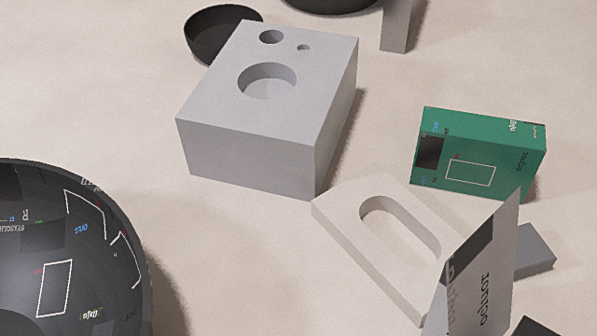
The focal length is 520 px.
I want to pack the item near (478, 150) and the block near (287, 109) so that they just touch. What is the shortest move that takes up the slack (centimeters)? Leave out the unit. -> 5.8
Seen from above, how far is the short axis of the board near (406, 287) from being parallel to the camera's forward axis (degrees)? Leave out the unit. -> 54
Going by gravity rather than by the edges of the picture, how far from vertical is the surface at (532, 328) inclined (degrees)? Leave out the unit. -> 90
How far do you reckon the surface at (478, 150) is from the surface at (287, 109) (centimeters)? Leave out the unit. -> 12.4
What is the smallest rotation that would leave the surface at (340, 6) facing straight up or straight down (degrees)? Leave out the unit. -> 69
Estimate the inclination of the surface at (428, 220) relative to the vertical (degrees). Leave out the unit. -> 90
